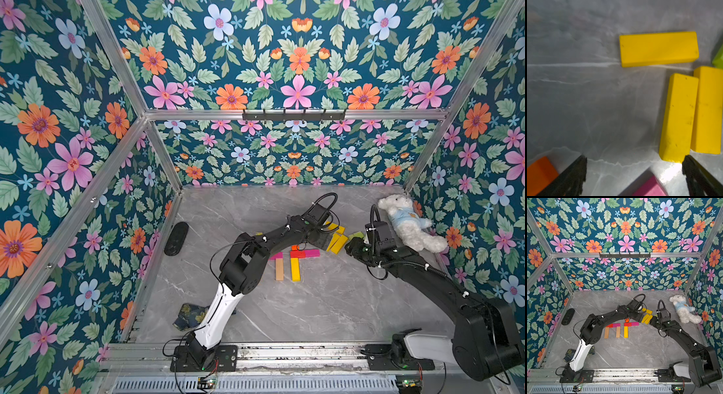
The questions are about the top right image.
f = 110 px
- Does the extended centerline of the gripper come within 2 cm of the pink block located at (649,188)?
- No
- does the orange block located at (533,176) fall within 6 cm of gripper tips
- No
